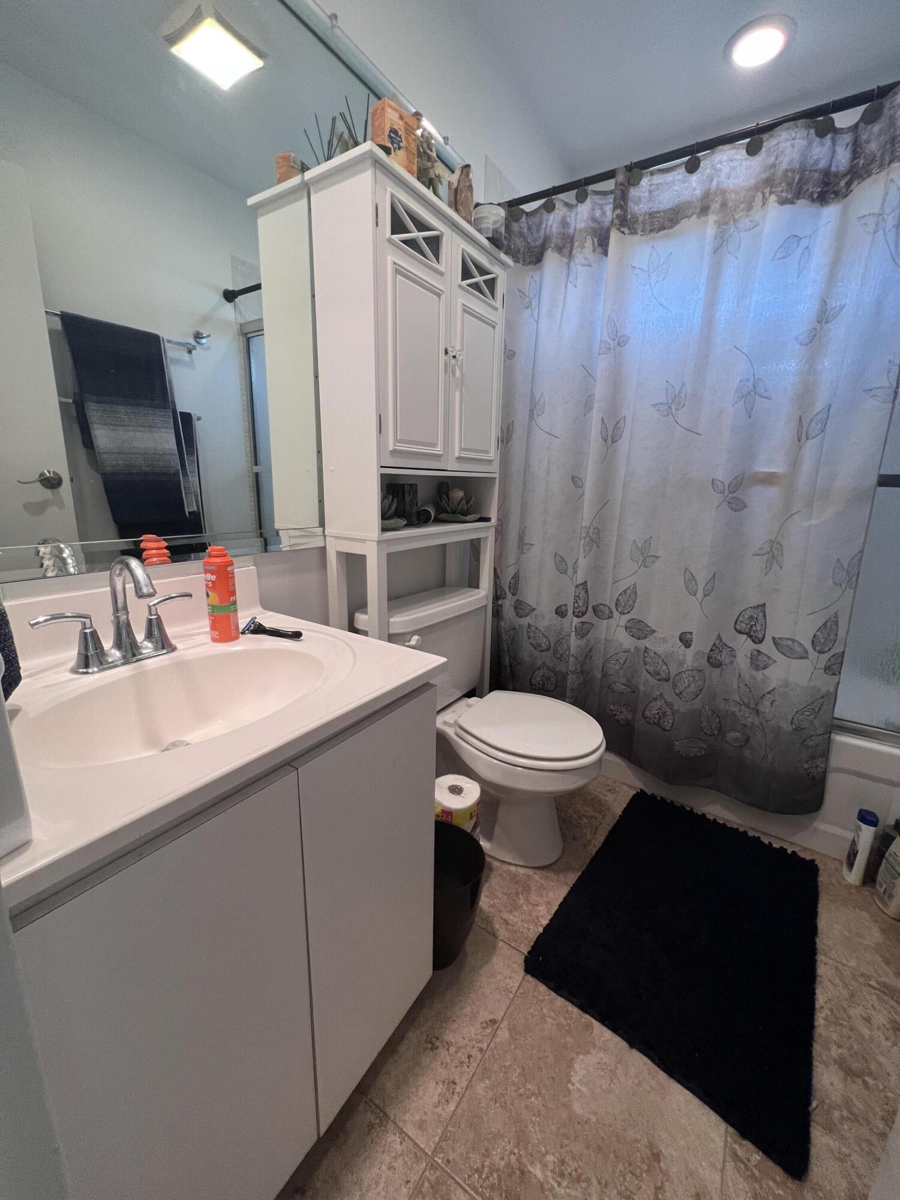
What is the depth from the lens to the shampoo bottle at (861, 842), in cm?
132.2
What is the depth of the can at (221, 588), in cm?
85.4
